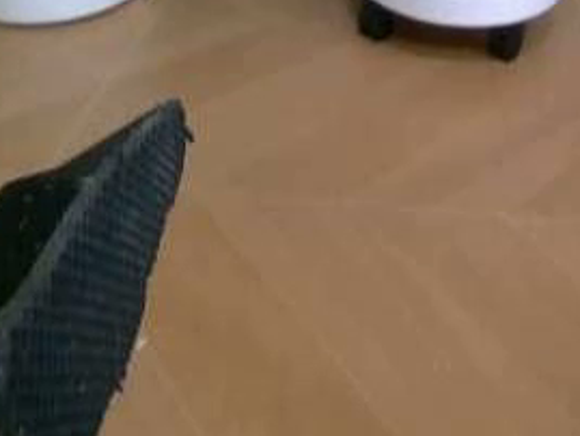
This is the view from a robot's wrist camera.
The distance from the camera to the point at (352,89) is 111.8 centimeters.
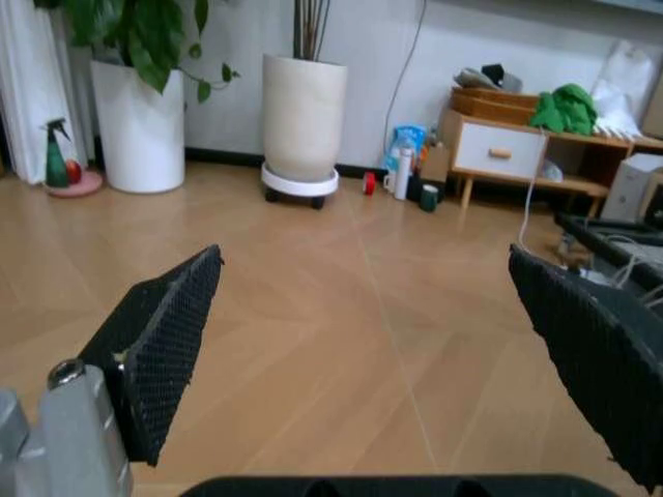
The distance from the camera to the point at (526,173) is 187.3 centimeters.
